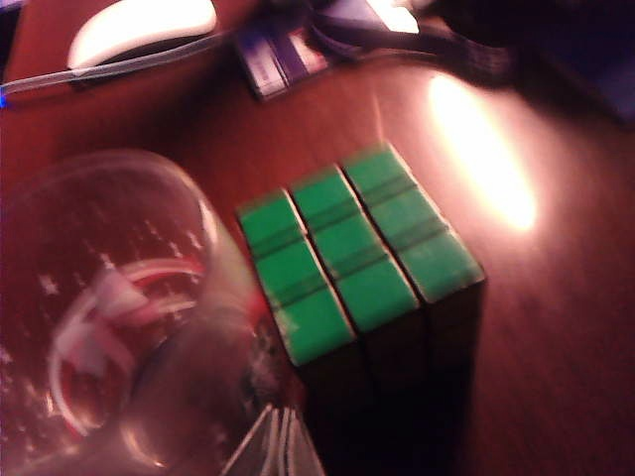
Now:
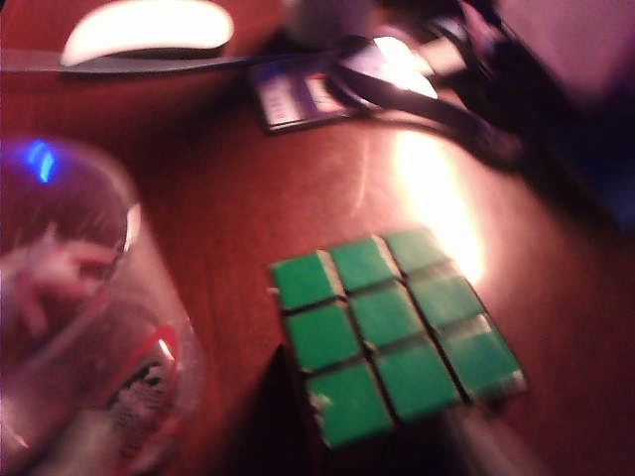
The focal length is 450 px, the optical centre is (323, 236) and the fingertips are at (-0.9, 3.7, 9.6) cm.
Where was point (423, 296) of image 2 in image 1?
[380, 212]
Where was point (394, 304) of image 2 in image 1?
[353, 227]
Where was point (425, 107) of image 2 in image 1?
[406, 41]
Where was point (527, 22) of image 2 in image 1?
out of view
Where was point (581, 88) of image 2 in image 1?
out of view
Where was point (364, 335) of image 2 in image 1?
[326, 262]
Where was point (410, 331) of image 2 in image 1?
[369, 249]
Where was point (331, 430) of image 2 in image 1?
[296, 350]
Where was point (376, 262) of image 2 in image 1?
[336, 190]
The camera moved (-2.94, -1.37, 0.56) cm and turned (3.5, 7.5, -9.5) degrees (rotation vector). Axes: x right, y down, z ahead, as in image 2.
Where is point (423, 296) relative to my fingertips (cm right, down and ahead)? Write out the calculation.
Same point in image 1: (380, 212)
Lens distortion: small
Without the rotation = (380, 212) rotated by (-3.5, -7.5, 9.5) degrees = (322, 244)
Parallax in x = 322 − 423 = -101 px
Pixels from centre = 322 − 323 = -1 px
Depth = (focal length × move right − pixels from centre × move ahead) ÷ parallax = (450 × (-2.94) − (-1) × 0.56) ÷ (-101) = (-1323 − (-0.56)) ÷ (-101) = -1322.44 ÷ (-101) = 13.1 cm
Right of the camera = (x − centre x) × depth ÷ focal length = (423 − 323) × 13.1 ÷ 450 = 2.9 cm
Down from the camera = (y − centre y) × depth ÷ focal length = (296 − 236) × 13.1 ÷ 450 = 1.7 cm
From the fingertips = (right, down, depth) − fingertips = (2.9, 1.7, 13.1) − (-0.9, 3.7, 9.6) = (3.8, -2.0, 3.5) cm
Between the fingers? no
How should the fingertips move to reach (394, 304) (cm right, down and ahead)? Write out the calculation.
Same point in image 1: (353, 227)
Lens distortion: small
Without the rotation = (353, 227) rotated by (-3.5, -7.5, 9.5) degrees = (293, 255)
Parallax in x = 293 − 394 = -101 px
Pixels from centre = 293 − 323 = -30 px
Depth = (focal length × move right − pixels from centre × move ahead) ÷ parallax = (450 × (-2.94) − (-30) × 0.56) ÷ (-101) = (-1323 − (-16.8)) ÷ (-101) = -1306.2 ÷ (-101) = 12.9 cm
Right of the camera = (x − centre x) × depth ÷ focal length = (394 − 323) × 12.9 ÷ 450 = 2.0 cm
Down from the camera = (y − centre y) × depth ÷ focal length = (304 − 236) × 12.9 ÷ 450 = 1.9 cm
From the fingertips = (right, down, depth) − fingertips = (2.0, 1.9, 12.9) − (-0.9, 3.7, 9.6) = (2.9, -1.8, 3.3) cm
Between the fingers? no
